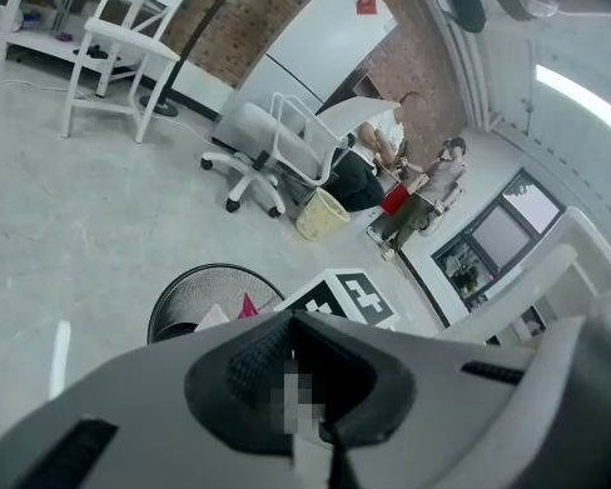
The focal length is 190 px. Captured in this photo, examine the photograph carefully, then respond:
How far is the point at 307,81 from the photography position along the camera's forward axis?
3.130ft

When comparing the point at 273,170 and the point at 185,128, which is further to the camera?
the point at 273,170

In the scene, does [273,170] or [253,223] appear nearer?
[253,223]

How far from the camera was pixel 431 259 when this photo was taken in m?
2.930

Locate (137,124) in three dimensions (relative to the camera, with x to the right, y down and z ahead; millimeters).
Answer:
(-792, -552, 585)

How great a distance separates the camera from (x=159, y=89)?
481 mm

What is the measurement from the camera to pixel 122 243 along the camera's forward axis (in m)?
0.388

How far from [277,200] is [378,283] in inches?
43.61

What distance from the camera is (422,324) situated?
174.4 centimetres

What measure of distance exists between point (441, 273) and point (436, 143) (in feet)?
6.839

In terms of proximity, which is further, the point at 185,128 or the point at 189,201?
the point at 185,128

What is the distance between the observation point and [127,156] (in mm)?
524

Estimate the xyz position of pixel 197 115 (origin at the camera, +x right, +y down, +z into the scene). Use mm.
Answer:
(-897, -1070, 1215)

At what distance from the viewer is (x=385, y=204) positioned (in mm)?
2232

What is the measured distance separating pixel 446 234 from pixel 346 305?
3.411 m

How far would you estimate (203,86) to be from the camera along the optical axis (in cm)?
112.3

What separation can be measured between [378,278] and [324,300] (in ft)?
5.399
